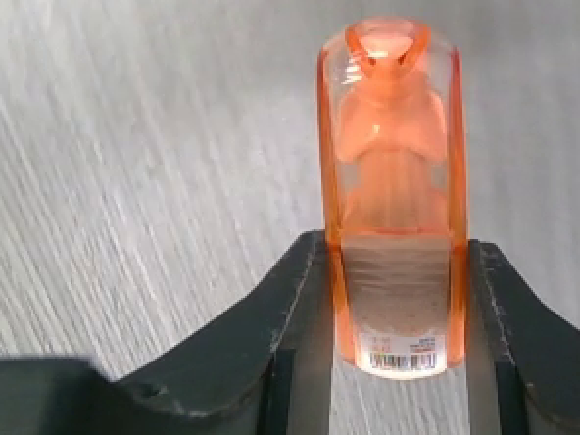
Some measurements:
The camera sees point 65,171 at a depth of 23 cm.
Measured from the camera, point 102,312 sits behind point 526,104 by 3 cm.
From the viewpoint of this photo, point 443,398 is 27 cm away.
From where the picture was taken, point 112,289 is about 25 cm away.
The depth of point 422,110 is 12 cm.
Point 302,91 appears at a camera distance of 22 cm.
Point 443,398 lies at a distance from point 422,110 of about 17 cm.
